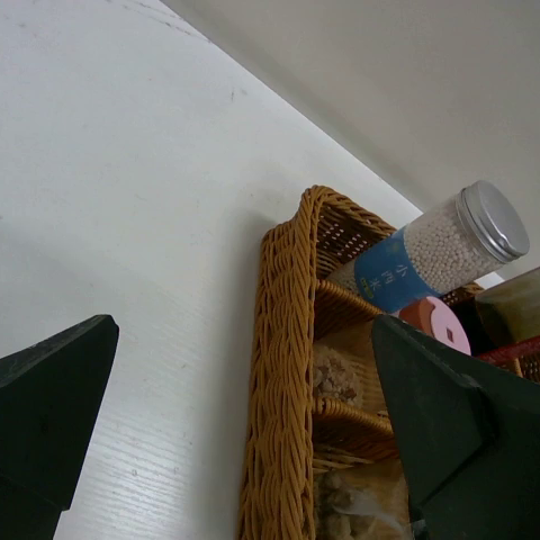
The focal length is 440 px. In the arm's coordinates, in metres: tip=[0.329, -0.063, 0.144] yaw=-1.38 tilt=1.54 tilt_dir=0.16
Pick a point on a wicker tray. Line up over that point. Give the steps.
Wicker tray: at (303, 433)
Going straight down, the gripper lands at: (103, 425)
Error right in the image ≈ 0.085 m
Error up in the image ≈ -0.004 m
Image right, in the arm's axes = (cos(yaw), sin(yaw)) = (cos(-1.38), sin(-1.38)) = (0.190, -0.982)
Image up, in the arm's axes = (-sin(yaw), cos(yaw)) = (0.982, 0.190)
Move = error right × image right + error up × image up = 0.085 × (0.190, -0.982) + (-0.004) × (0.982, 0.190) = (0.012, -0.084) m
Goal = tip + move = (0.329, -0.063) + (0.012, -0.084) = (0.341, -0.147) m
Distance to move = √(0.012² + (-0.084)²) = 0.085 m
Lined up already (within 0.02 m)? 0.085 ≥ 0.02, so no
